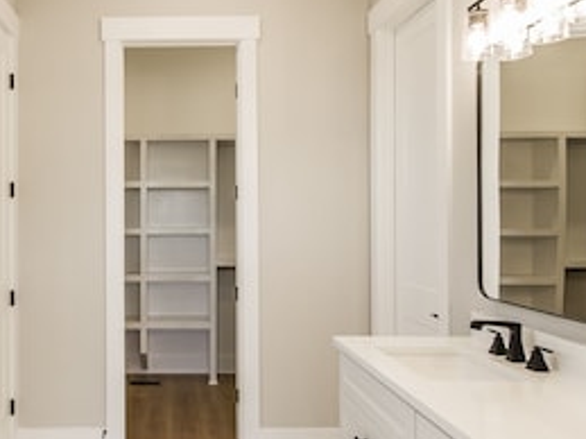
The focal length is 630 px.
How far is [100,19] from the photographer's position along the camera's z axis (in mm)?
3357

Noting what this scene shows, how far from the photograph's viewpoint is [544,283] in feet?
6.62

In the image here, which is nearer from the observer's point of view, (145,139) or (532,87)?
(532,87)

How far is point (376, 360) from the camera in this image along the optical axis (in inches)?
79.9

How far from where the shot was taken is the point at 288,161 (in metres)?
3.58

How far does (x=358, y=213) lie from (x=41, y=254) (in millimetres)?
1783

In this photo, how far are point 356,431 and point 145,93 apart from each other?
12.1 ft

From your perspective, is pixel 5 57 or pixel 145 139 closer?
pixel 5 57

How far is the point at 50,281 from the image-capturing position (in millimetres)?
3317

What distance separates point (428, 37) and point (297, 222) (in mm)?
1156

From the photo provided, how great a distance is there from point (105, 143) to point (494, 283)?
210 cm

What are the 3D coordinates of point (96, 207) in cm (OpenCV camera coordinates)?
(-111, -7, 337)

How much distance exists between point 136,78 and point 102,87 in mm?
1773

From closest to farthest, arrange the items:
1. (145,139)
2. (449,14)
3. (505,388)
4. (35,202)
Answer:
(505,388) < (449,14) < (35,202) < (145,139)

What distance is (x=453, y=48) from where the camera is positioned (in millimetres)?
2649

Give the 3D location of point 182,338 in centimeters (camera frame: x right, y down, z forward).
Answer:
(-96, 100, 522)

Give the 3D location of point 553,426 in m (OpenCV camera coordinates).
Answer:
(0.53, 0.44, 1.47)

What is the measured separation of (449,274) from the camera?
8.86ft

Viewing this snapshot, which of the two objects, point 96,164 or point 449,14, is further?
point 96,164

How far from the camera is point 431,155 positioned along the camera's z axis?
303cm

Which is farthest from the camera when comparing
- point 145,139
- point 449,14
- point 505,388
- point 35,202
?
point 145,139

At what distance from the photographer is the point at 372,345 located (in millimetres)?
2293

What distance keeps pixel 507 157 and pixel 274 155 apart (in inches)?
61.9
